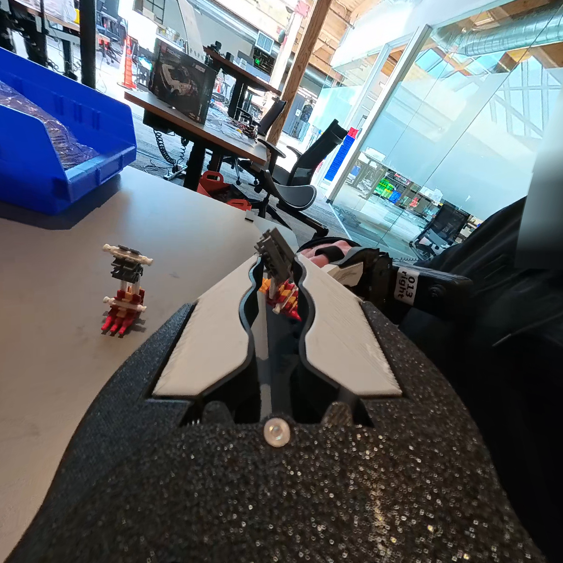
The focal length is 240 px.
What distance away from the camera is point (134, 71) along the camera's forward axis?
431.9 centimetres

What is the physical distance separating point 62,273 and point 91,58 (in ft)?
4.239

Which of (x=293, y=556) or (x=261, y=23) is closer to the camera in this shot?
(x=293, y=556)

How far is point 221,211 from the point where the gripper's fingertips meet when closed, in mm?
359

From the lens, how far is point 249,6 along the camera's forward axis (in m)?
4.425

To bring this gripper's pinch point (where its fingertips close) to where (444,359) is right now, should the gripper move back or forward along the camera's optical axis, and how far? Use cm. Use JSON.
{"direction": "forward", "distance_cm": 11.7}

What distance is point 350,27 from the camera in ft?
15.319

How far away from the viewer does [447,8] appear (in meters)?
2.696

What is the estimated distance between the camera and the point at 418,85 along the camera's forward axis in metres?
3.421

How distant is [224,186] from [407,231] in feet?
10.845

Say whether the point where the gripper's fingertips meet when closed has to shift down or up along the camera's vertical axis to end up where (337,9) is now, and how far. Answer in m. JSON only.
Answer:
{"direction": "up", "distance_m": 5.303}

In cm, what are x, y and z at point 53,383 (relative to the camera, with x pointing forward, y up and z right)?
(15.7, -6.8, -15.2)

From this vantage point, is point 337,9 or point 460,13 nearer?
point 460,13

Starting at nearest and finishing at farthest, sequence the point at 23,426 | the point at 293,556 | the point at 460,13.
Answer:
the point at 293,556 → the point at 23,426 → the point at 460,13

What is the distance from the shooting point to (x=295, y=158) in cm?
229.2

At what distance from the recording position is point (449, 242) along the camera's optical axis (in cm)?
319.5

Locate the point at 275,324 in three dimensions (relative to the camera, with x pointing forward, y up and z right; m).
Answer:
(0.274, -0.050, -0.007)

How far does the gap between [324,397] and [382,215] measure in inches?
178.69

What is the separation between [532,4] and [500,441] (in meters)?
4.464

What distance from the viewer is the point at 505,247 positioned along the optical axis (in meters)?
0.291

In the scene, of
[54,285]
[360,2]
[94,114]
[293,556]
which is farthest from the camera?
[360,2]

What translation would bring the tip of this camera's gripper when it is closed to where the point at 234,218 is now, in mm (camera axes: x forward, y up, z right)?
(317, 109, -93)

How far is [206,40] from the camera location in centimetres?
474.8

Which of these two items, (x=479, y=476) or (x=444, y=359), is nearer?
(x=479, y=476)

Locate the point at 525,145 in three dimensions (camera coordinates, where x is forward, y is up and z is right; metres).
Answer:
(2.776, 1.594, 2.862)

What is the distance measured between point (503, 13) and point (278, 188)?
435.6 centimetres

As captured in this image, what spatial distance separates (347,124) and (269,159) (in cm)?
324.3
